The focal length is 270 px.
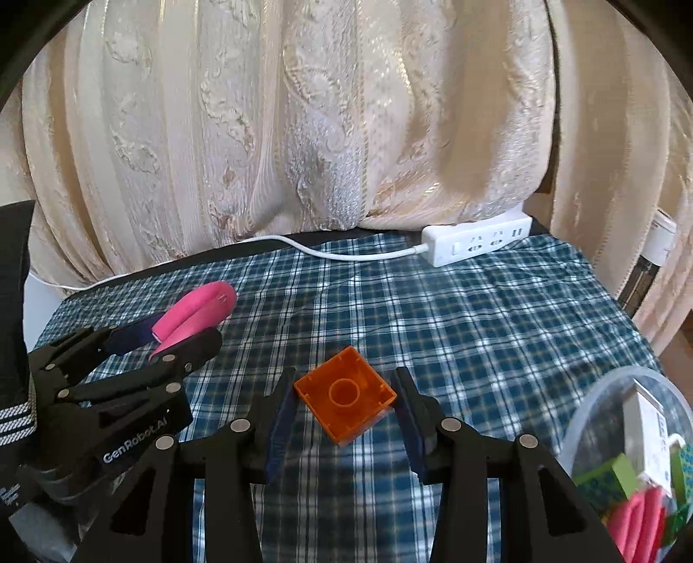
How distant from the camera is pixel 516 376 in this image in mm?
190

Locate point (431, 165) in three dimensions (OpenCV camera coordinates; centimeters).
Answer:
(11.8, -19.8, 32.8)

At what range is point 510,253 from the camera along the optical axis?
318mm

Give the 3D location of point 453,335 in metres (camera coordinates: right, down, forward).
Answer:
(0.098, 0.028, 0.234)

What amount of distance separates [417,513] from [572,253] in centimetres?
40.1

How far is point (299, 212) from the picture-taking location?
14.42 inches

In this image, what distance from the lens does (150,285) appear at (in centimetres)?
37.8

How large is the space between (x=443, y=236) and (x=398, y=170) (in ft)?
0.415

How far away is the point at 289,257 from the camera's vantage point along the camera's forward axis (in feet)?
1.215

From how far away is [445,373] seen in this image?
206 millimetres

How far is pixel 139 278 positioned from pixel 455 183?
0.567 metres

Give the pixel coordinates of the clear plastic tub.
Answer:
[607, 389]

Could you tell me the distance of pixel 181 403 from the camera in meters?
0.088

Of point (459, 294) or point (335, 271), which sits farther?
point (335, 271)

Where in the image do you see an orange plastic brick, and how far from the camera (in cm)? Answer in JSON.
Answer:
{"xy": [346, 400], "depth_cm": 10.3}

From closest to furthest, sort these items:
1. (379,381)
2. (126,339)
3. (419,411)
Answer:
(419,411) → (379,381) → (126,339)

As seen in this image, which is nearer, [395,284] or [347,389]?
[347,389]

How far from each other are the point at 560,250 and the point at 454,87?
277 mm

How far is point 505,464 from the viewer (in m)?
0.058
